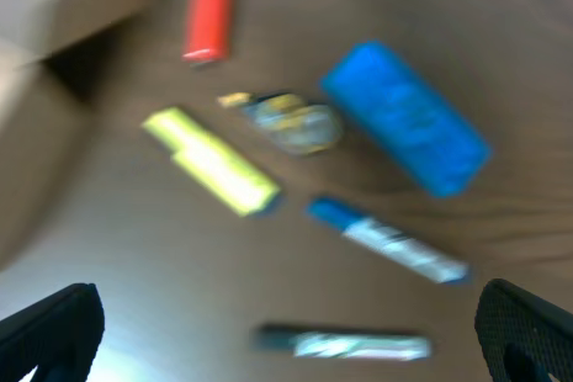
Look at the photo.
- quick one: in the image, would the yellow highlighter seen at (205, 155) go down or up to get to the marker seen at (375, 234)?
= down
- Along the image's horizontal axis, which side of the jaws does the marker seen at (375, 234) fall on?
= right
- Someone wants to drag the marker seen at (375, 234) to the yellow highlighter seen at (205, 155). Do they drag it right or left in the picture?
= left
